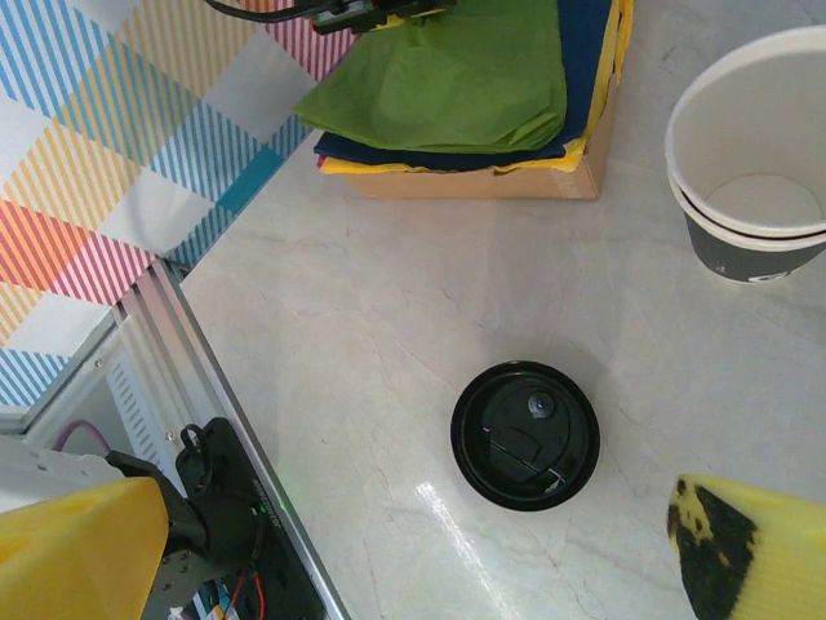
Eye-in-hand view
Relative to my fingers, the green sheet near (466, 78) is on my right.
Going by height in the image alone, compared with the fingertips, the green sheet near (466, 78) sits higher.
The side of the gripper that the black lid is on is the right.
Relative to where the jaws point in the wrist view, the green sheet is 63 mm up.
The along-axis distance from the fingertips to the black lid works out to 194 mm.
